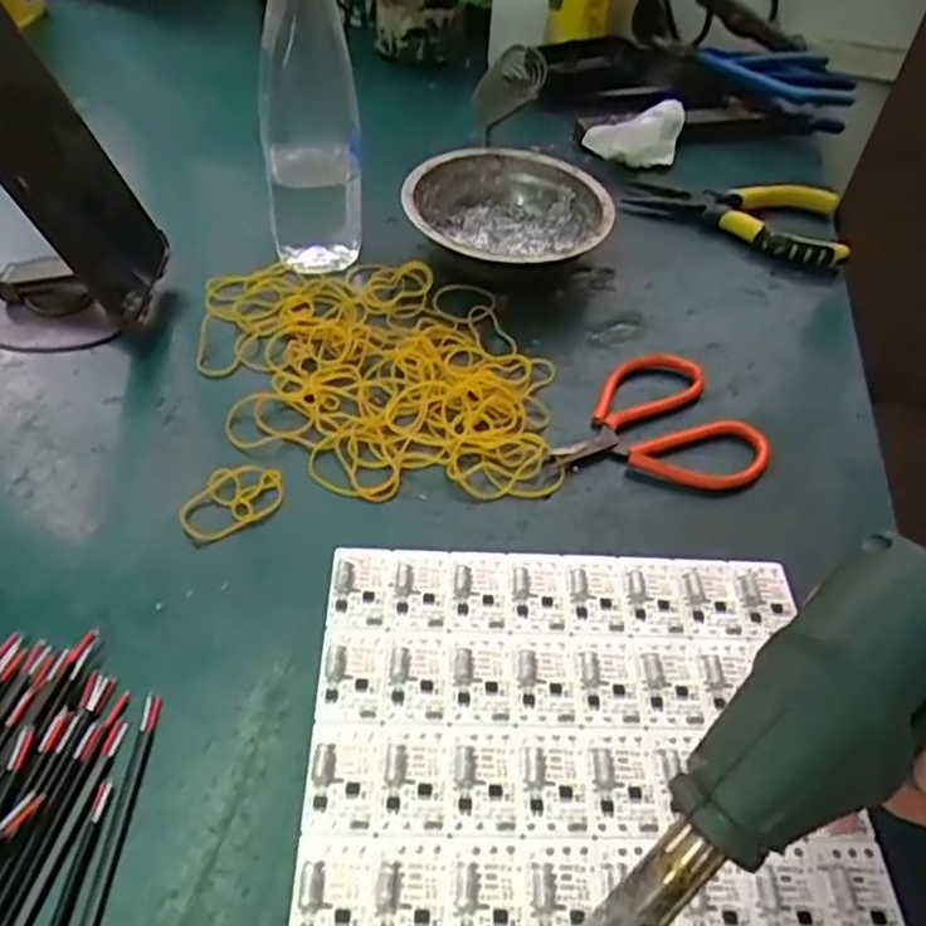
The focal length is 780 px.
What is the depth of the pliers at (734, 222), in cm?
51.4
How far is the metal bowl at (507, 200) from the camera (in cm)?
48.4
